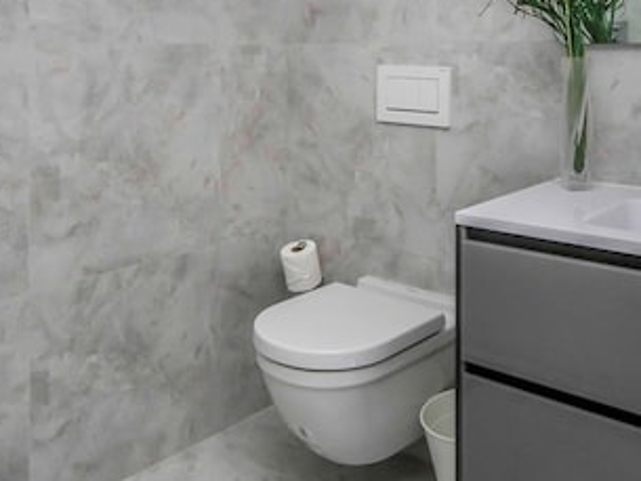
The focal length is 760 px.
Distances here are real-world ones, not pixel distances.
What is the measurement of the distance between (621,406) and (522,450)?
0.75ft

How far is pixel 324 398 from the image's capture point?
175cm

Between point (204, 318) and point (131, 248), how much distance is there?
0.36m

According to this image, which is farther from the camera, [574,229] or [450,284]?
[450,284]

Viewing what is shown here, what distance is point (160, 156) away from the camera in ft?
6.74

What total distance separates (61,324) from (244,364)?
27.7 inches

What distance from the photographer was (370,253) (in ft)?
7.62

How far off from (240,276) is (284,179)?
348 millimetres

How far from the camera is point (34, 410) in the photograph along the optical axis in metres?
1.85

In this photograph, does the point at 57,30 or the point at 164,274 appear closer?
the point at 57,30

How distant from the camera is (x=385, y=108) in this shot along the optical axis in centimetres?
219

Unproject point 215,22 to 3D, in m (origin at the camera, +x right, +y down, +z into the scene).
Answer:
(-0.30, -0.63, 2.14)

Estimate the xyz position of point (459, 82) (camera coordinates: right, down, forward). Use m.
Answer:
(0.37, -0.42, 2.04)

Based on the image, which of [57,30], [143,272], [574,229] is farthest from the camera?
[143,272]

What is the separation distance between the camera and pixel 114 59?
189cm

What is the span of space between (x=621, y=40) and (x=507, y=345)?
0.78 meters

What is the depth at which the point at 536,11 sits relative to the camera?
1.82 meters

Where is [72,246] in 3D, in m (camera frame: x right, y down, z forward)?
(-0.62, 0.01, 1.87)

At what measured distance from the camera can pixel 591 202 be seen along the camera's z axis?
165 cm

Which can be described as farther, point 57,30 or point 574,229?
point 57,30

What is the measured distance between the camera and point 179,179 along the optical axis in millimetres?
2120

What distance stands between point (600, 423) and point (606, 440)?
0.10ft

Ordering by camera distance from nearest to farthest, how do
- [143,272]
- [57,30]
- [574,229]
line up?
1. [574,229]
2. [57,30]
3. [143,272]
